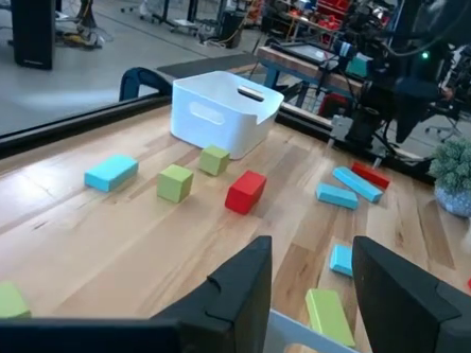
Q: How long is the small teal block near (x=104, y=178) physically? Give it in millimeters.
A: Approximately 59 millimeters
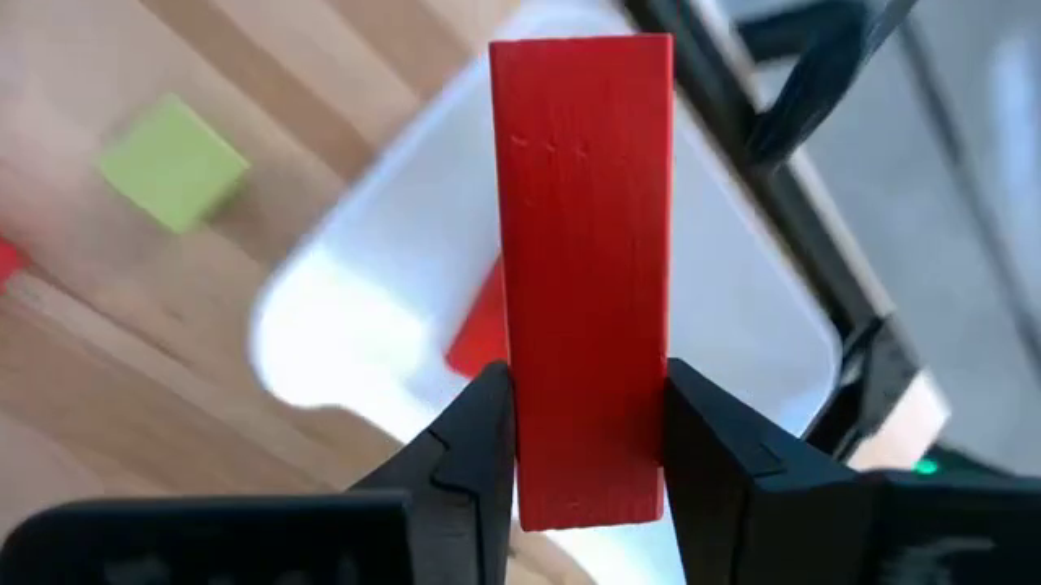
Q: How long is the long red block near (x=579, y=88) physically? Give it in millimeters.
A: Approximately 84 millimeters
